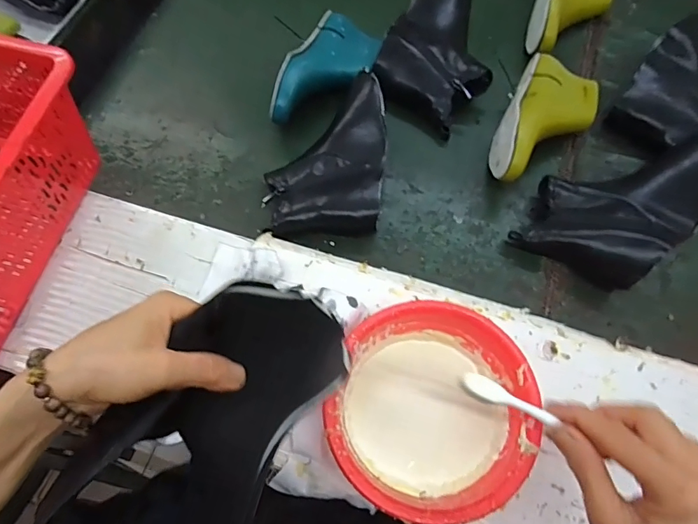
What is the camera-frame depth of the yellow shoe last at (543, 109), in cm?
60.2
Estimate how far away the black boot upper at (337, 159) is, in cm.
59.1
